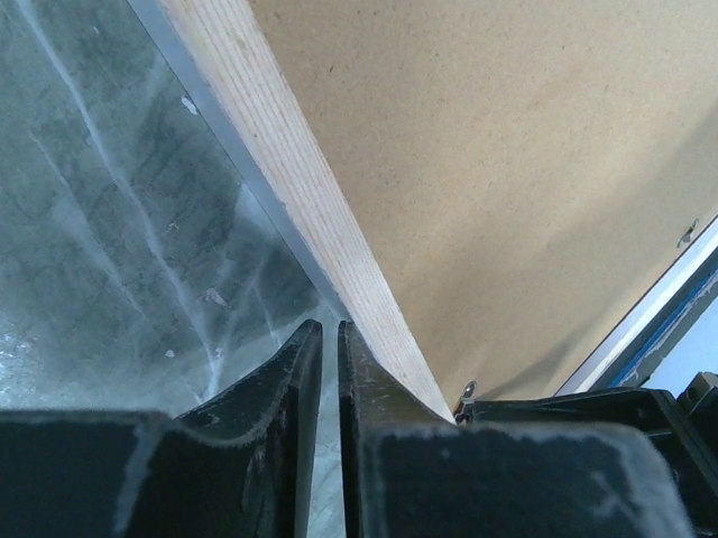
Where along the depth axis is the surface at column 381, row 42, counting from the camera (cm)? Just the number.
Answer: 12.3
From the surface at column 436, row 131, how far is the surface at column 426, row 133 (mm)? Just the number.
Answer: 4
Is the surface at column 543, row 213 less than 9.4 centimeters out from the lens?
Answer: No
